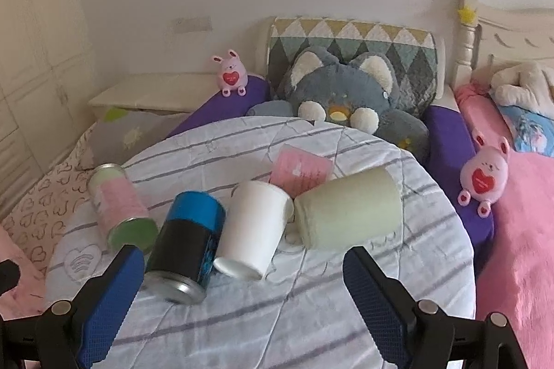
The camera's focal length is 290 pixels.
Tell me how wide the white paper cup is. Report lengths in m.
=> 0.059 m.
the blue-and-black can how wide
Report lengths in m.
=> 0.061 m.
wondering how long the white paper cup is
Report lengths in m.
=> 0.104 m.
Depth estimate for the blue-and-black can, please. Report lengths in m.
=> 0.254 m.
